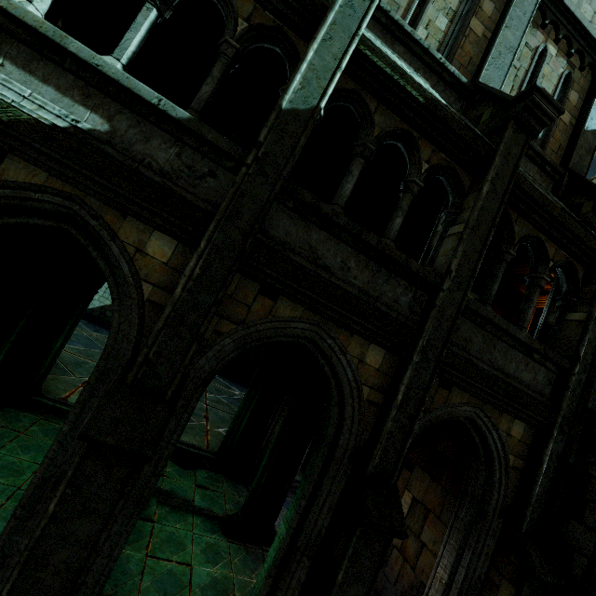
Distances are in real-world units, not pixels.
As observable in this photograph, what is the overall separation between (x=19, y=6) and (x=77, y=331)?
15.0 meters

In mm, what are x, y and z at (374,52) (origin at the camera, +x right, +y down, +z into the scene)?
(1073, -3426, 4160)

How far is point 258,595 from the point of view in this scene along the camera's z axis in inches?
161

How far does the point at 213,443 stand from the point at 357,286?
27.5 feet

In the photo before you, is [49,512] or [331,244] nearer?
[49,512]

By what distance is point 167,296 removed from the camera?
138 inches

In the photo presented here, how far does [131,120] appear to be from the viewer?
337cm

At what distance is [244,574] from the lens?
18.6 ft

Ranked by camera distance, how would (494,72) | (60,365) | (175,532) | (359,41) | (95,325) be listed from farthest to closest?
(95,325), (60,365), (494,72), (175,532), (359,41)

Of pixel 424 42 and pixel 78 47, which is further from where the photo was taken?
pixel 424 42

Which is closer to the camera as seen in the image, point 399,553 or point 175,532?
point 175,532

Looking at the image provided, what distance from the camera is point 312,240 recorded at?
4.03 metres

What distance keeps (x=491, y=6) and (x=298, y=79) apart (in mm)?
6547

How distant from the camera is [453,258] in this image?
4430 millimetres

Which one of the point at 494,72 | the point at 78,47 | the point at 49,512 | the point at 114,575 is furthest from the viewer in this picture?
the point at 494,72

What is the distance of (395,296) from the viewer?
14.5 ft

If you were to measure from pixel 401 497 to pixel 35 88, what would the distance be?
9.86 metres

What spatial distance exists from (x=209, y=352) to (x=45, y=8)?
430 centimetres

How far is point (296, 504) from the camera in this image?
429 centimetres

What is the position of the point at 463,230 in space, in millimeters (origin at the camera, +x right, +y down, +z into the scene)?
(2509, -1025, 4523)

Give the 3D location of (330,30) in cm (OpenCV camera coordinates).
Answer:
(41, -345, 384)

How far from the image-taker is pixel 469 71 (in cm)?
654

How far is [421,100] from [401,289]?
2802 millimetres
